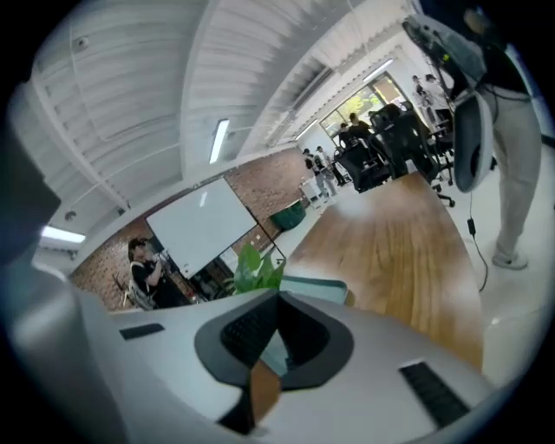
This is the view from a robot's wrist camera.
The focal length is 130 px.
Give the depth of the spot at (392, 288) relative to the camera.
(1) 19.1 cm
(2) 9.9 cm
1

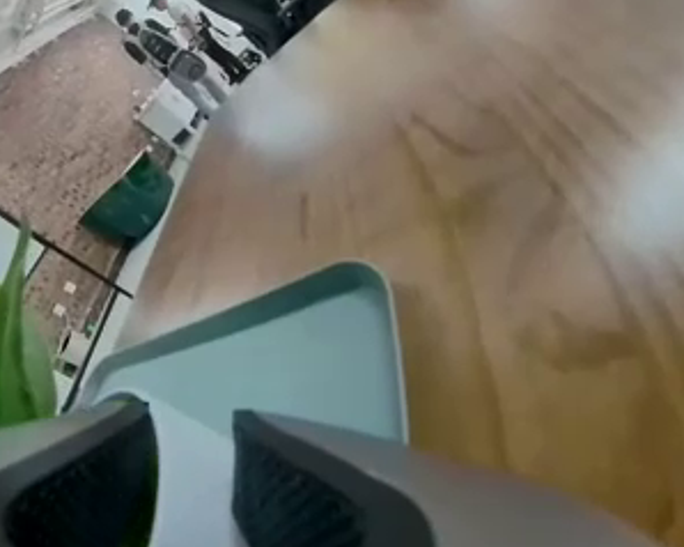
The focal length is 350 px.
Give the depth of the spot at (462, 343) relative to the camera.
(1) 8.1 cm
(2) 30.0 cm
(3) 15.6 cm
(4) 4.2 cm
3

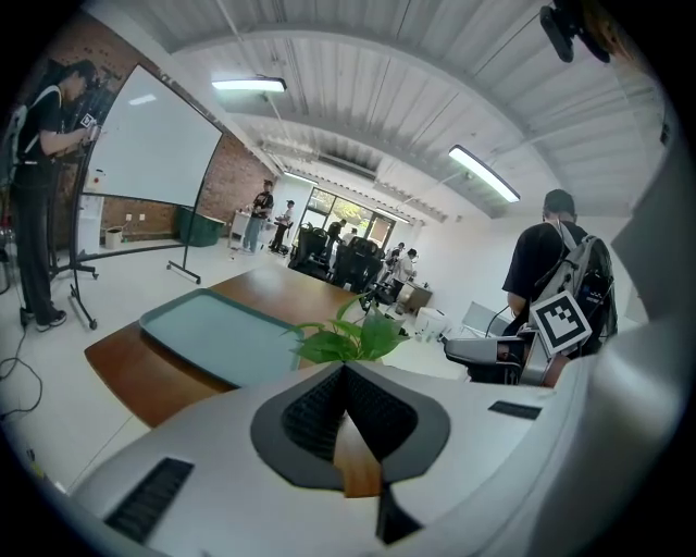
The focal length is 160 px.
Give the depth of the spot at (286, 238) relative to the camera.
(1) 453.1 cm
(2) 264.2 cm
1

